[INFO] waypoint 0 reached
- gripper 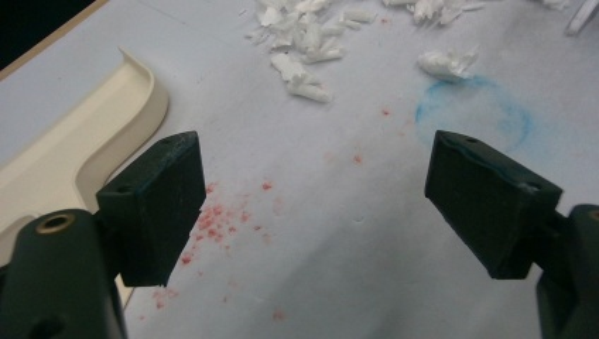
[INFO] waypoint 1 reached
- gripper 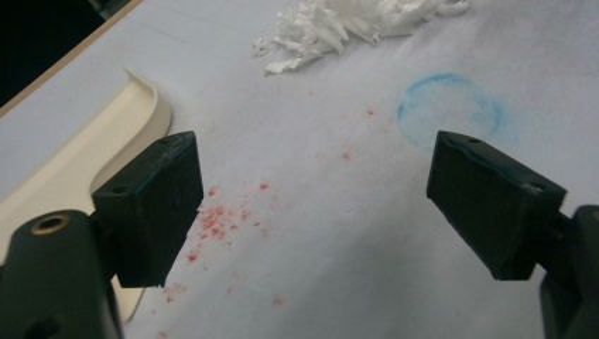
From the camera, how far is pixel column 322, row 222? 0.142 metres from the camera.
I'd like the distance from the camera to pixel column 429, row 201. It's 0.130 metres away.
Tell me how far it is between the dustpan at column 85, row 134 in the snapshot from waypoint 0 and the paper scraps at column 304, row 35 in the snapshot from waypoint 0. About 0.170 metres.
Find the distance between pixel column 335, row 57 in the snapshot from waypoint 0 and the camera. 0.183 metres.
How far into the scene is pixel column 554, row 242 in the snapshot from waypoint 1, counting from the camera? Roughly 0.066 metres.
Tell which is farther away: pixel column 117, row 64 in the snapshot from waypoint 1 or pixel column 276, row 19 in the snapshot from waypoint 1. Pixel column 117, row 64 in the snapshot from waypoint 1 is the farther one.
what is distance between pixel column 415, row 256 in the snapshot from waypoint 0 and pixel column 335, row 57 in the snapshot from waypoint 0 roughly 0.123 metres
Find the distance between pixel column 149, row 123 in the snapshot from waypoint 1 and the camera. I'd estimate 0.199 metres.
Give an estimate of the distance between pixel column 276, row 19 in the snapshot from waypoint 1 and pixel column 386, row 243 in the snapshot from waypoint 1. Roughly 0.202 metres in a straight line.
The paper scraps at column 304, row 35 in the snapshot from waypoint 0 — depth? The camera is 0.196 metres from the paper scraps at column 304, row 35 in the snapshot from waypoint 0.
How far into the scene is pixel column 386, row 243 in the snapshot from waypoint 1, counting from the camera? Pixel column 386, row 243 in the snapshot from waypoint 1 sits about 0.127 metres away.
